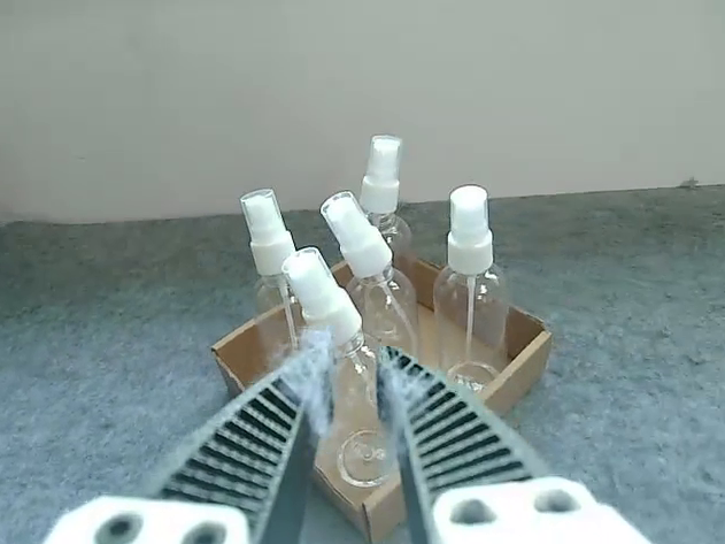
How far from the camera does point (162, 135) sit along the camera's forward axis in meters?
0.516

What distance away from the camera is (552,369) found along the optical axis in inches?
13.18

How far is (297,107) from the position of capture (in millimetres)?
479

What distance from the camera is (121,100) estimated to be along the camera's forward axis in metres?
0.498

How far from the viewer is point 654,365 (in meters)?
0.325

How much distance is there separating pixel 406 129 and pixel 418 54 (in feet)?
0.219

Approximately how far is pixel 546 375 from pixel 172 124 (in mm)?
407

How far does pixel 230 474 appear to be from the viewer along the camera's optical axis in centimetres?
8.8

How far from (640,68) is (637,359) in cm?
24.2

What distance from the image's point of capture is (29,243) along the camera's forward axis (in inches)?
22.80

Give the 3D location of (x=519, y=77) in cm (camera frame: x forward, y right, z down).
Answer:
(43.6, 13.2, -16.3)

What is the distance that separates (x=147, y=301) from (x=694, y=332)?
1.395 feet

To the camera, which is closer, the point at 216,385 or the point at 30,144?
the point at 216,385

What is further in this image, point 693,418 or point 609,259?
point 609,259

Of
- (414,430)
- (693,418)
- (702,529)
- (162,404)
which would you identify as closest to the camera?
(414,430)

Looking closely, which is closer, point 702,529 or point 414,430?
point 414,430

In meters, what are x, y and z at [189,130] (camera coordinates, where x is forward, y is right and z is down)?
(0.509, -0.170, -0.138)

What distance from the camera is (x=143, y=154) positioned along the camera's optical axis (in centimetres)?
53.3

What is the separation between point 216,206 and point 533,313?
1.156 feet

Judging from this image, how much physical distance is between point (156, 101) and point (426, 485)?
1.624ft

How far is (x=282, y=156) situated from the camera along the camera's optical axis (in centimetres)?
51.4

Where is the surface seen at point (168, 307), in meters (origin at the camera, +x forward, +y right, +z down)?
(0.450, -0.168, 0.031)

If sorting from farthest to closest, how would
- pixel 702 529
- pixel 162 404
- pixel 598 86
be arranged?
1. pixel 598 86
2. pixel 162 404
3. pixel 702 529
